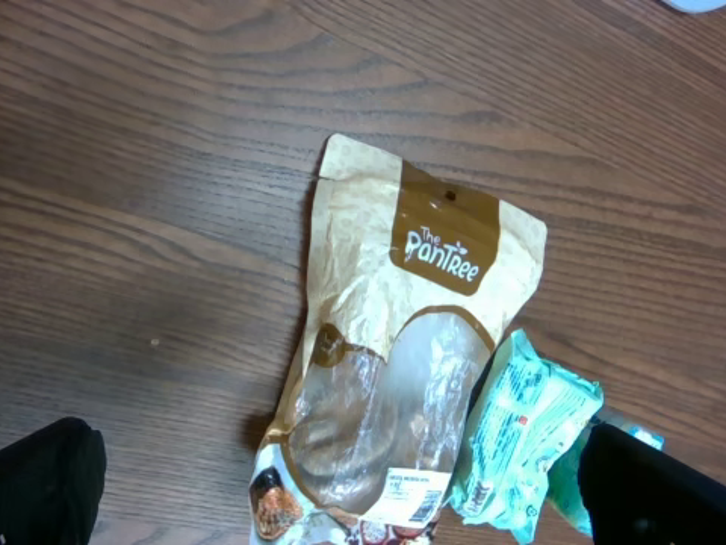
<question>I want to know how far the spot at (549, 339) is from the camera.</question>
<answer>341 millimetres</answer>
<question>Please compare the spot at (422, 233) and the spot at (713, 124) and say which is nearer to the camera.</question>
<answer>The spot at (422, 233)</answer>
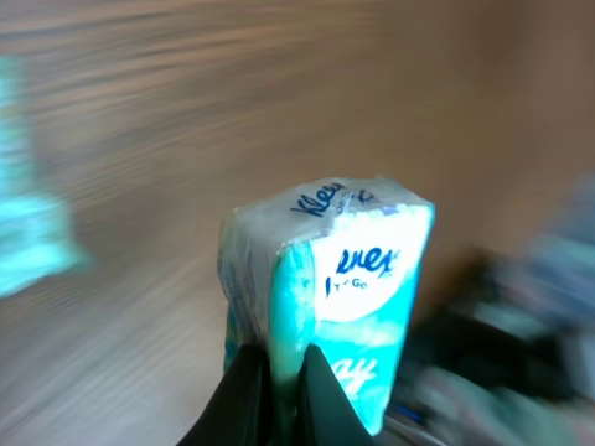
<question>I want to know how far the spot at (79, 107) is from the camera.</question>
<answer>231 millimetres</answer>
<question>Please compare the spot at (470, 148) and the spot at (164, 92) and say which is nearer to the camera.</question>
<answer>The spot at (164, 92)</answer>
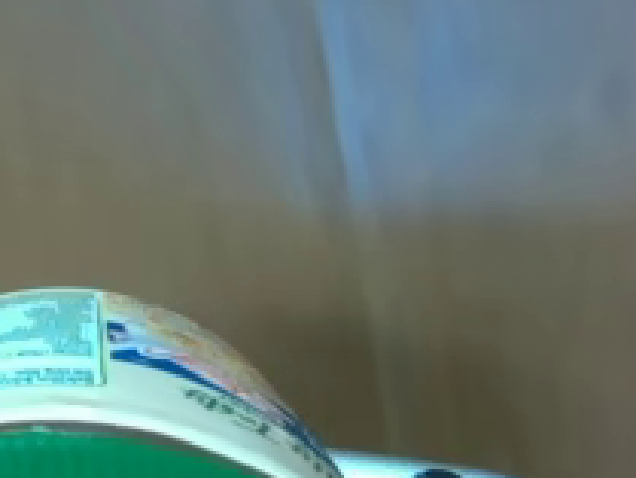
<question>I want to know how far the spot at (601, 28) is from the camera.</question>
<answer>165 millimetres</answer>
<question>Please compare the spot at (339, 10) and the spot at (193, 260) and say which is nearer to the camera.</question>
<answer>The spot at (339, 10)</answer>
